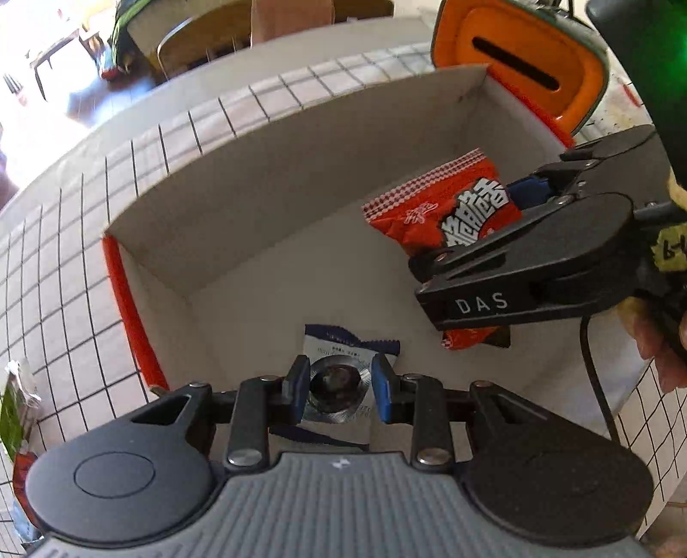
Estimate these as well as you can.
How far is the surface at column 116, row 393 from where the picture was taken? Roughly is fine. Roughly 20 centimeters from the viewpoint.
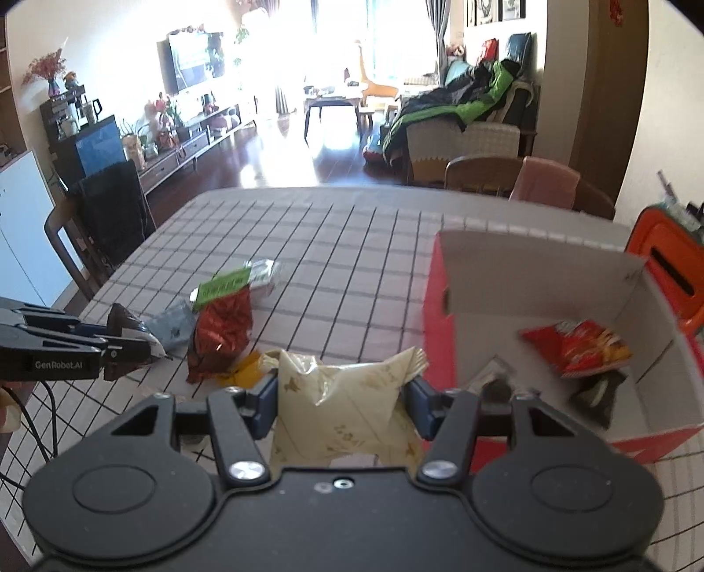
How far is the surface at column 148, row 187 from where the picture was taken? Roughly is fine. Roughly 221 centimeters from the viewpoint.
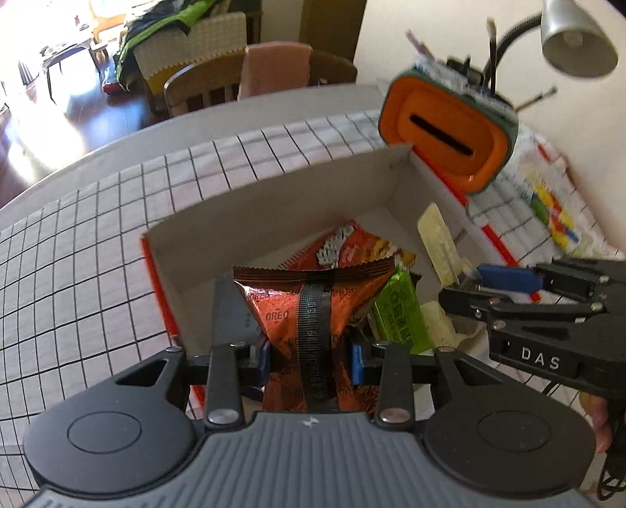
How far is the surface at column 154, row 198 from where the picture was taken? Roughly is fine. Roughly 34 centimeters from the viewpoint.
